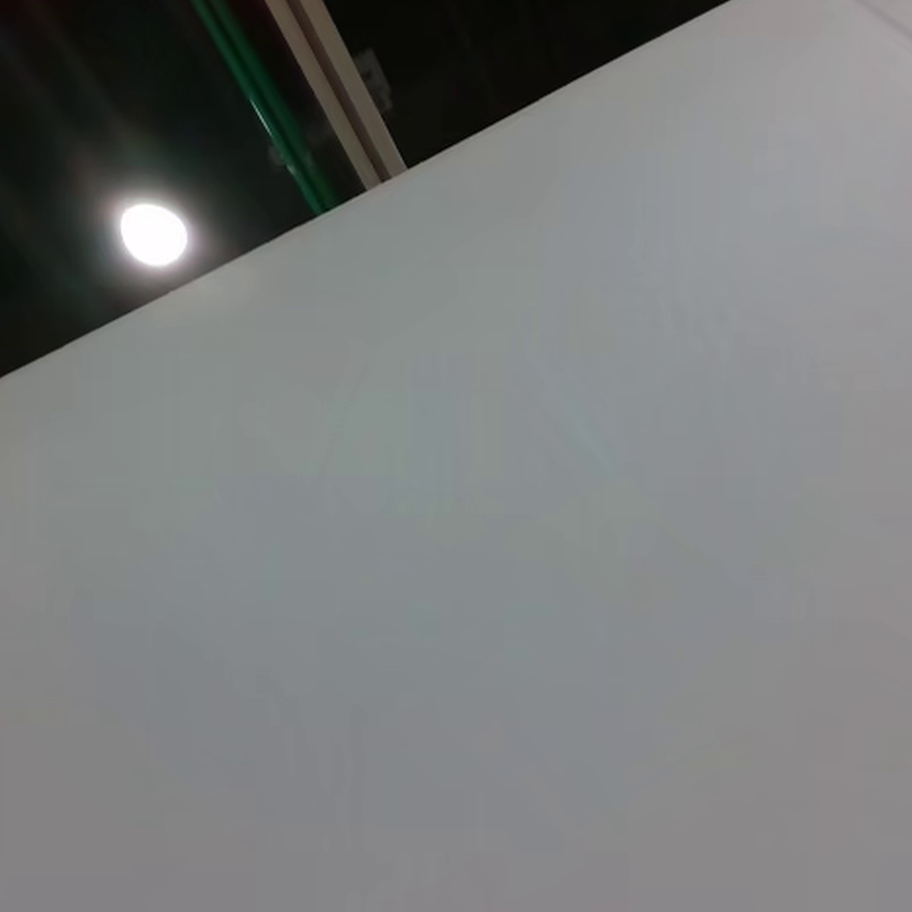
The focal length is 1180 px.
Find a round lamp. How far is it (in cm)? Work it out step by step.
Location: (151, 229)
Endpoints: (129, 256), (174, 210)
Span in pixels = sqrt((174 - 129)**2 + (256 - 210)**2) = 64 px
Real span ~ 20.3 cm
Depth = focal length * real span / span in pixels = 1180 * 20.3 / 64 = 374.3 cm
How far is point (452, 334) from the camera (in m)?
0.956
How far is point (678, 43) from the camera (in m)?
1.190
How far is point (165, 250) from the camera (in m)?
3.654
